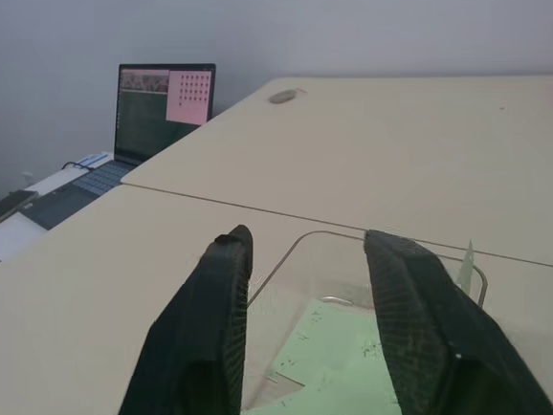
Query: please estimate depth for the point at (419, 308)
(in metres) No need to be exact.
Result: ~0.07 metres
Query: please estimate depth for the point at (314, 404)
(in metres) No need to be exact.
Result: ~0.19 metres
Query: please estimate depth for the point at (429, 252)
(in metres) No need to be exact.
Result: ~0.08 metres
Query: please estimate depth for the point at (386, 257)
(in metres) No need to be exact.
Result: ~0.08 metres
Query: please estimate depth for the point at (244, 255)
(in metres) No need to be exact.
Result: ~0.08 metres
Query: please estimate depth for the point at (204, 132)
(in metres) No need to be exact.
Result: ~0.59 metres
